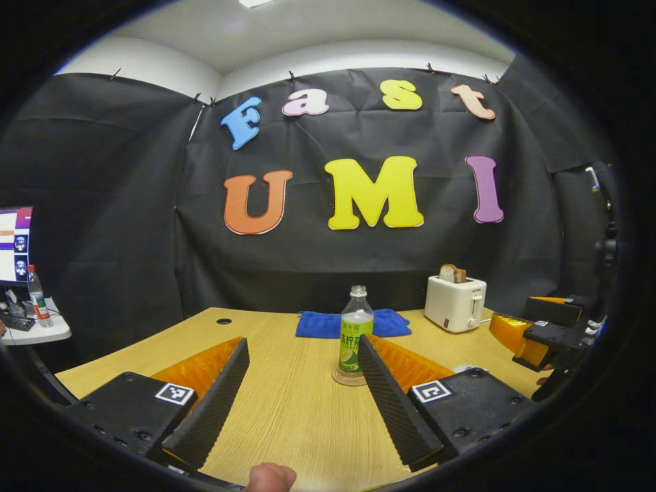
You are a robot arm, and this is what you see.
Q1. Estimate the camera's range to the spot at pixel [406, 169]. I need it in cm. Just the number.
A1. 70.1

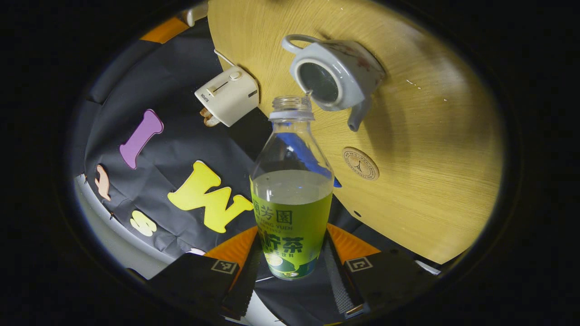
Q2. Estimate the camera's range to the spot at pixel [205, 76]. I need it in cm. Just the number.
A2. 41.4

